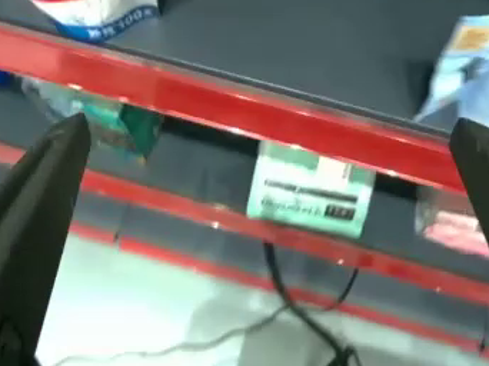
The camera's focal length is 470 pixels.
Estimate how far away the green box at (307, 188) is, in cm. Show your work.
Physical size ≈ 17.0 cm
Edges: (254, 178), (367, 201)
Size in pixels = √((367 − 254)² + (201 − 178)²) = 115 px
Depth = focal length × physical size / size in pixels = 470 × 17.0 / 115 = 69.5 cm
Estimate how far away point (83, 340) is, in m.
1.152
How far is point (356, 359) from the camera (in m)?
1.157
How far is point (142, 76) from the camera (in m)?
0.364
